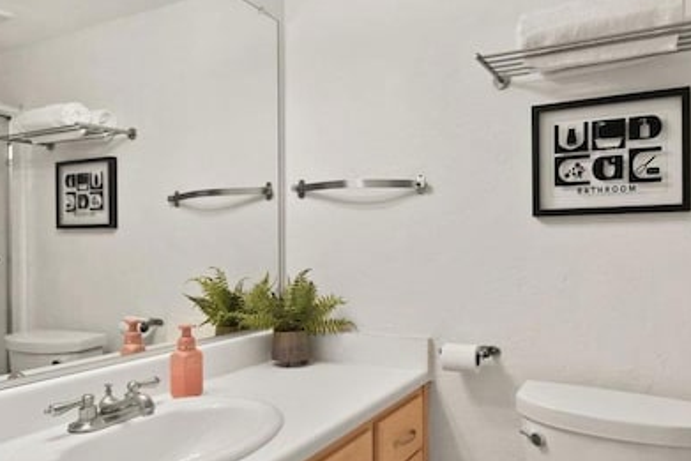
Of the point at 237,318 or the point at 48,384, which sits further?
the point at 237,318

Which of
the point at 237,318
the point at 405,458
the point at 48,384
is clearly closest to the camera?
the point at 48,384

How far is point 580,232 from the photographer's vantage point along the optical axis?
1.33 metres

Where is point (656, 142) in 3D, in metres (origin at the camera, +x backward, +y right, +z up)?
(-1.23, 0.81, 0.23)

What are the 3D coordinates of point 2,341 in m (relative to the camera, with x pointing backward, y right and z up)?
(-1.15, -0.72, -0.24)

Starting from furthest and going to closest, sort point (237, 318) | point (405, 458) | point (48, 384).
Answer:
point (237, 318)
point (405, 458)
point (48, 384)

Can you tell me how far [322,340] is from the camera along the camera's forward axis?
5.59ft

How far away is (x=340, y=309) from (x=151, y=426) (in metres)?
0.72

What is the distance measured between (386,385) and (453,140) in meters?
0.75

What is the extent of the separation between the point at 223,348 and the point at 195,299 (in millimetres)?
176

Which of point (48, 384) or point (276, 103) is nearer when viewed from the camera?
point (48, 384)

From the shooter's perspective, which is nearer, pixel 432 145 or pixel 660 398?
pixel 660 398

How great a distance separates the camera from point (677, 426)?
3.26 ft

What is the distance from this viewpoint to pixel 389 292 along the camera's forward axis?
1618 mm

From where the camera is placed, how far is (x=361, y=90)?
169 cm

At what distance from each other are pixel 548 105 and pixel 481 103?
7.8 inches

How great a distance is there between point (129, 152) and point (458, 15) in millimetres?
1033

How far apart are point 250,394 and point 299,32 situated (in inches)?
49.1

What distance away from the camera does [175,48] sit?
1.59m

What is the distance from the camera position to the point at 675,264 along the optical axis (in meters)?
1.21

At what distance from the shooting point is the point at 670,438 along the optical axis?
1.00 metres

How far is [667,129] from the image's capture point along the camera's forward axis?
1.22 m

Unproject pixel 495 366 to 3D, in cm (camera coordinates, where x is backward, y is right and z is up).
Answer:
(-144, 45, -41)
